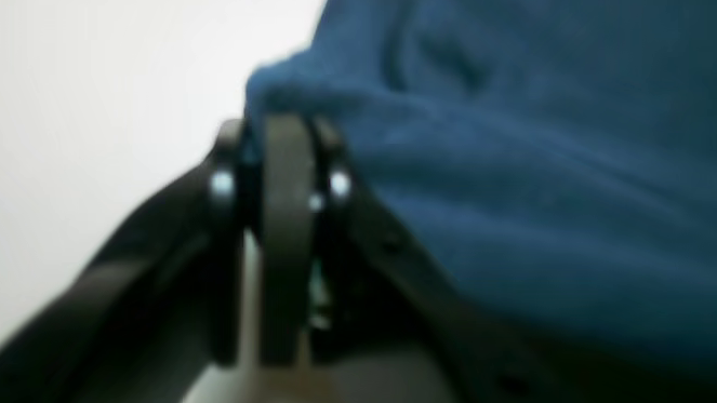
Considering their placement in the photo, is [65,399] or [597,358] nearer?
[65,399]

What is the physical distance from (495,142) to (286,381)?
10.2 cm

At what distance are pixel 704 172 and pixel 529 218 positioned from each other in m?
0.063

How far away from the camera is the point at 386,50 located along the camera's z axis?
21.4 cm

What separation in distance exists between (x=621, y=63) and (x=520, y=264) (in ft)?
0.296

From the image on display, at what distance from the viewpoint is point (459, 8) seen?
22.4 cm

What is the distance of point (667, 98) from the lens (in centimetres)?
22.2

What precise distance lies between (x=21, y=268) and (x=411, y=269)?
0.161m

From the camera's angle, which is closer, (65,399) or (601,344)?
(65,399)

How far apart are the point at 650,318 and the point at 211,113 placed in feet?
0.509

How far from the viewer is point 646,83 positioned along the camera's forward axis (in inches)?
8.80

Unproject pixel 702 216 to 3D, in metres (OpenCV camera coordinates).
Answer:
(0.107, 0.005, 0.205)

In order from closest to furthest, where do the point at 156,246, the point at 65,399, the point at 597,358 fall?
the point at 65,399, the point at 156,246, the point at 597,358

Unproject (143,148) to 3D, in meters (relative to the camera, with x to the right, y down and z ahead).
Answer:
(-0.080, -0.020, 0.207)

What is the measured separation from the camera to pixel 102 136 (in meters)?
0.208

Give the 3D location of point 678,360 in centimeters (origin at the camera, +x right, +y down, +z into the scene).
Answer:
(8.8, 4.4, 18.0)

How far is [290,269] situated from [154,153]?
129 mm

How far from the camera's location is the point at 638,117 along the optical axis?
8.57 inches

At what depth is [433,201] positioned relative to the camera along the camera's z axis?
19.3 cm

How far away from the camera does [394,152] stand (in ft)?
0.633

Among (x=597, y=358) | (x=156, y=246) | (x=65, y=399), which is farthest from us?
(x=597, y=358)

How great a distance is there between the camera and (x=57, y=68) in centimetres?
21.7

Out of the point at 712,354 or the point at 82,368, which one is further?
the point at 712,354
